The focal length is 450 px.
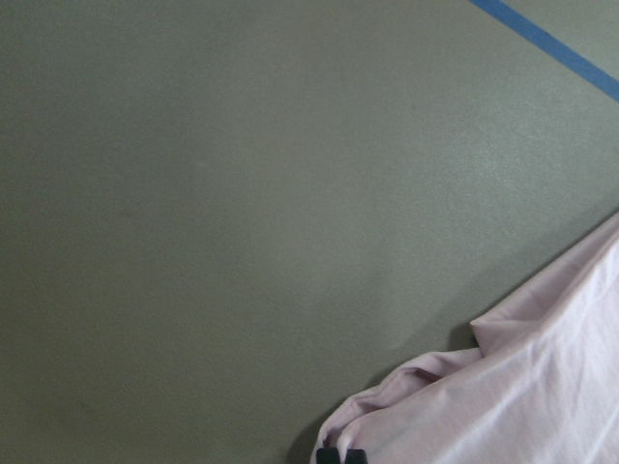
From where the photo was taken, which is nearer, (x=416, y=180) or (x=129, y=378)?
(x=129, y=378)

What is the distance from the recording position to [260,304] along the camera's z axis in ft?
0.553

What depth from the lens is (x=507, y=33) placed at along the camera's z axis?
209 millimetres

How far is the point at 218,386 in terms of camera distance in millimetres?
162

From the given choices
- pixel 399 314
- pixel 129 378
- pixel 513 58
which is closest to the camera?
pixel 129 378

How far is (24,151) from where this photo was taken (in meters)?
0.162

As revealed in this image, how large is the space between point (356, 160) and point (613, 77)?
140 millimetres

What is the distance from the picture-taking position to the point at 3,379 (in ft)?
0.490

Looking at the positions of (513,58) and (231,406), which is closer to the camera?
(231,406)

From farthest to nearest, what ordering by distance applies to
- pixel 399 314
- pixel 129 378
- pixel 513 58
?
pixel 513 58 → pixel 399 314 → pixel 129 378

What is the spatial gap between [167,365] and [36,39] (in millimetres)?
132

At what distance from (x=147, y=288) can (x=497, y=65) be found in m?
0.179

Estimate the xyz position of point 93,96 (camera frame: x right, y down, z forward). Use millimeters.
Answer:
(-82, -52, 170)

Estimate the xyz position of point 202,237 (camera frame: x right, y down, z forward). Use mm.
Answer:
(-40, 1, 169)

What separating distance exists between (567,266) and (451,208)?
57 mm

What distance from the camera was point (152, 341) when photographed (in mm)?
160

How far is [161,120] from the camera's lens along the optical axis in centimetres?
17.3

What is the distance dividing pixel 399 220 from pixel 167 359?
0.340 feet

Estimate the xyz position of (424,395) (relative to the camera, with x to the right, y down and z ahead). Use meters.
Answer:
(0.043, 0.061, 0.169)

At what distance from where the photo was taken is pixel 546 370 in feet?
0.597

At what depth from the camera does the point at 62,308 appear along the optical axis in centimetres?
15.6

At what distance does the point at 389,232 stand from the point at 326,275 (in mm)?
32

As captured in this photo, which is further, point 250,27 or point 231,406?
point 250,27
